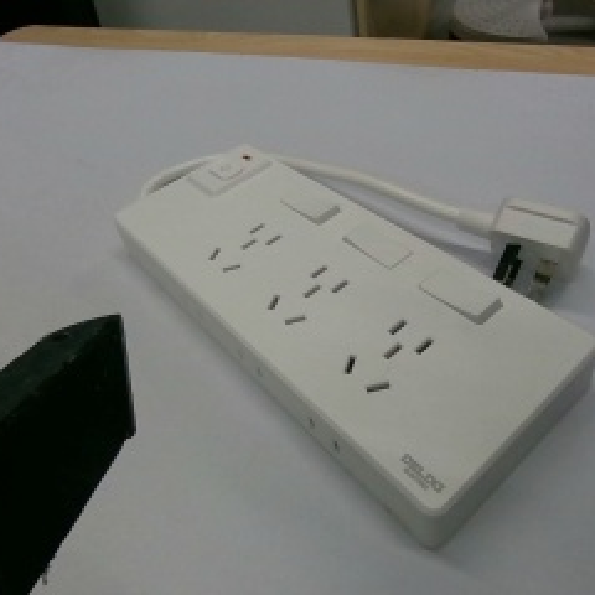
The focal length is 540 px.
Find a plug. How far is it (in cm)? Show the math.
Pixel: (539, 231)
Opposite edges: (489, 234), (576, 263)
Apparent span = sqrt((576 - 489)^2 + (263 - 234)^2) = 92 px
Real span: about 3.6 cm
Depth = focal length * real span / apparent span = 540 * 3.6 / 92 = 21.1 cm
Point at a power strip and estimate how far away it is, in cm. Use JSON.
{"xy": [427, 370], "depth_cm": 18.0}
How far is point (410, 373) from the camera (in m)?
0.180
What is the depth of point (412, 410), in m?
0.171
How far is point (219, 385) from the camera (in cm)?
21.9
